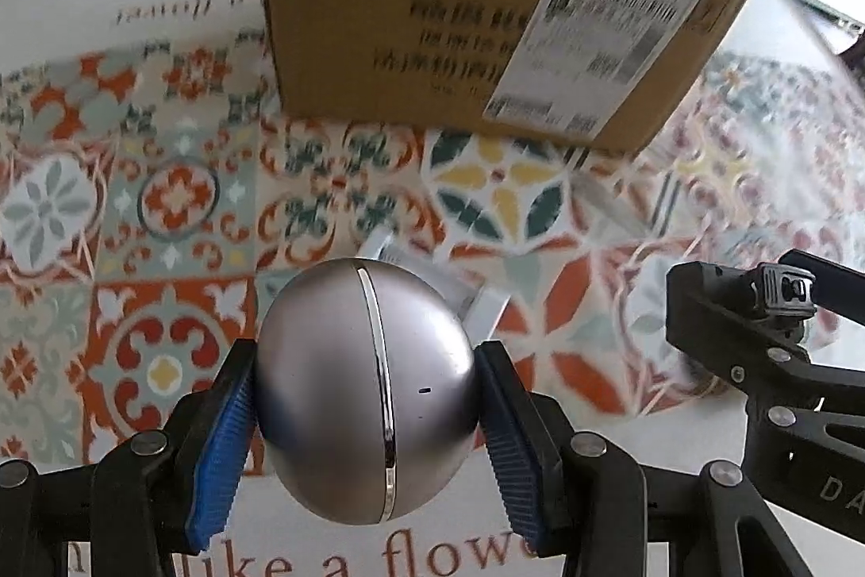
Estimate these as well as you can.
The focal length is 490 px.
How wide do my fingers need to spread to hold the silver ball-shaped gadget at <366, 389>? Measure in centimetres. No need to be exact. roughly 5 centimetres
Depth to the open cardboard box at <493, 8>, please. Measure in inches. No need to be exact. roughly 8 inches
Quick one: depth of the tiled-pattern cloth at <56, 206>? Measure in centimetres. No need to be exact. roughly 26 centimetres
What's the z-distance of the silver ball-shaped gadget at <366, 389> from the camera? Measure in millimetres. roughly 96 millimetres
